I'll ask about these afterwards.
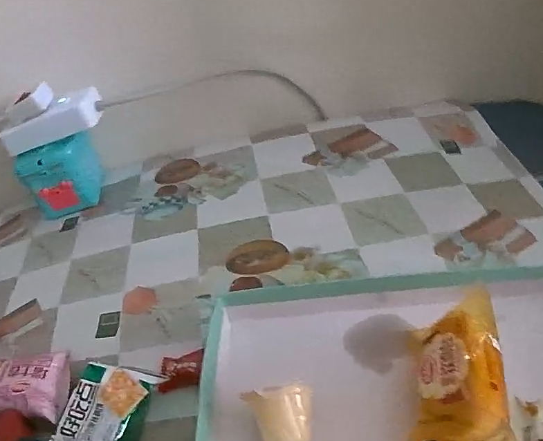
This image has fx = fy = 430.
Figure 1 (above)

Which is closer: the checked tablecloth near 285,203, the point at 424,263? the point at 424,263
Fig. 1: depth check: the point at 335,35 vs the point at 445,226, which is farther the point at 335,35
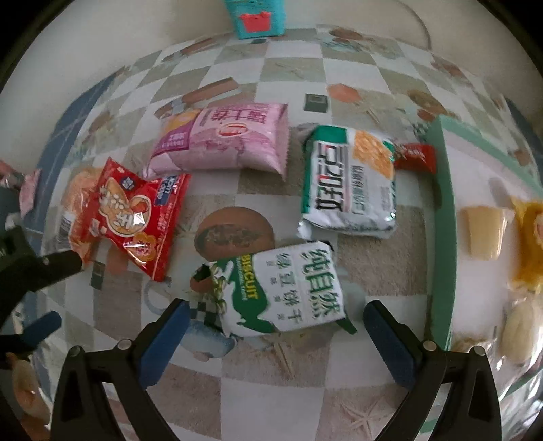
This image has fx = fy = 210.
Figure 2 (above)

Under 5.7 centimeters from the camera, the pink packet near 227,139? no
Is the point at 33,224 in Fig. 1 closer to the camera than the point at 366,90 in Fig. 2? no
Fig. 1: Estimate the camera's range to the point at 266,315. roughly 29.9 centimeters
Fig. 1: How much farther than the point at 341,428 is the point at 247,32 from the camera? roughly 20.8 centimeters
